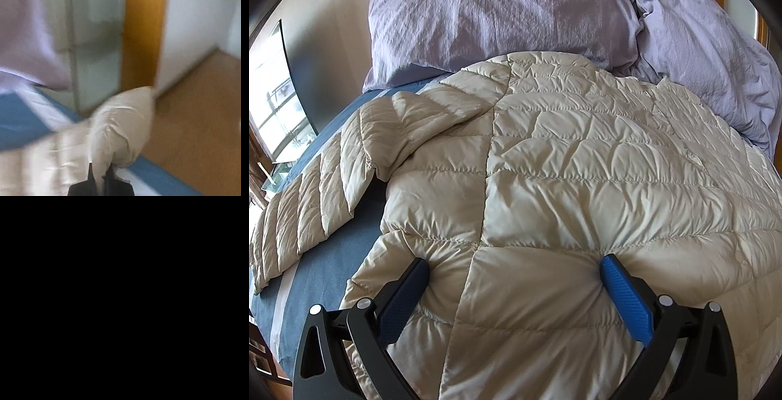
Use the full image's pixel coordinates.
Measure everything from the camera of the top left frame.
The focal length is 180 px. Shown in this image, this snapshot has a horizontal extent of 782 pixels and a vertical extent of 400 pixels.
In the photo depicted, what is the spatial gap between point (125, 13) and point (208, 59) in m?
2.14

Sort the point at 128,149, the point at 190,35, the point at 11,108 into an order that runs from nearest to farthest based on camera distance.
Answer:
the point at 128,149
the point at 11,108
the point at 190,35

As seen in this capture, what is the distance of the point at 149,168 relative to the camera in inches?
6.92

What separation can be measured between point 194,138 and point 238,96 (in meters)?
1.11

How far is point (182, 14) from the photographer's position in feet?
4.15

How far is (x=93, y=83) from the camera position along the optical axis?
1258 millimetres

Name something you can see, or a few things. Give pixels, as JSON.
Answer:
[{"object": "sleeve", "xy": [122, 125]}]

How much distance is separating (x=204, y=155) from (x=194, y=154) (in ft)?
0.26

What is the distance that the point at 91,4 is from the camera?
0.95 meters

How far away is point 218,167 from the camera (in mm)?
1072

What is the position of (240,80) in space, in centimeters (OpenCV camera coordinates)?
(177.0, -31.6, 228.5)

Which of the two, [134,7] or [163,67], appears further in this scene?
[163,67]

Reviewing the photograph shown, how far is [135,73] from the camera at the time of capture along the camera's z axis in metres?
1.35

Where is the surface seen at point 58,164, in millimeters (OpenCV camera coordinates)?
(-59, 63, 159)

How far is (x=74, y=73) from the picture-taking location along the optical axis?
108.0 centimetres

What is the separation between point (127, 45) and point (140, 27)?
17.0cm

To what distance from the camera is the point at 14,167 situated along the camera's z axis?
0.15m
